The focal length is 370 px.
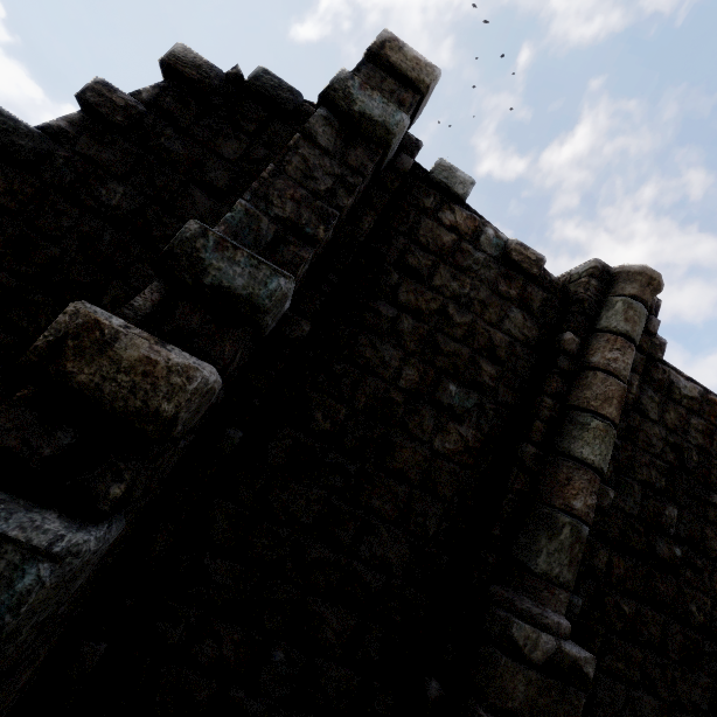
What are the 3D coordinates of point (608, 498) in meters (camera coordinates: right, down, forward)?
(3.09, 1.72, 4.64)

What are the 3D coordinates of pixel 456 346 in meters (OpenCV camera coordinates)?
(1.27, -0.16, 4.88)

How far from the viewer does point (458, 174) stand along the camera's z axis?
17.4 ft

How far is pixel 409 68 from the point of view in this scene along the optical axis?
4100 mm

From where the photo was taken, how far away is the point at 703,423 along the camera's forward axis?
5745 mm

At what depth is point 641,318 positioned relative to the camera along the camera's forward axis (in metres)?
5.10

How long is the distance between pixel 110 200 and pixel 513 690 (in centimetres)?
629

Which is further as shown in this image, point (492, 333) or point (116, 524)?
point (492, 333)

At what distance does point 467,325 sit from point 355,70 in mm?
3169

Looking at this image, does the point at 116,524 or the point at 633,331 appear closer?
the point at 116,524

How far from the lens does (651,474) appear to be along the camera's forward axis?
531cm

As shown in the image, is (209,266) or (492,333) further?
(492,333)

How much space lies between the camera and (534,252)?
542cm

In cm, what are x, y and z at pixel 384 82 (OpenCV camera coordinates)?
(28, -299, 405)

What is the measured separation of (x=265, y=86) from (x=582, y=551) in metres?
6.66

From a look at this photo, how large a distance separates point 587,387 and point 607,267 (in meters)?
2.00

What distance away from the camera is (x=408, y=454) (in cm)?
442

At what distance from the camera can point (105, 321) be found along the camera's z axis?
1.91 meters

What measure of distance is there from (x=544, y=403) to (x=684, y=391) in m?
2.86

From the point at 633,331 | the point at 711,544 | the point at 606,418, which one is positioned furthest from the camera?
the point at 711,544

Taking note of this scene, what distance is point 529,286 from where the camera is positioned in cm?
539

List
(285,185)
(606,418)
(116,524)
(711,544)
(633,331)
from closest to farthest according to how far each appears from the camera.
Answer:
(116,524)
(285,185)
(606,418)
(633,331)
(711,544)

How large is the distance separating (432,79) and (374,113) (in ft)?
3.43
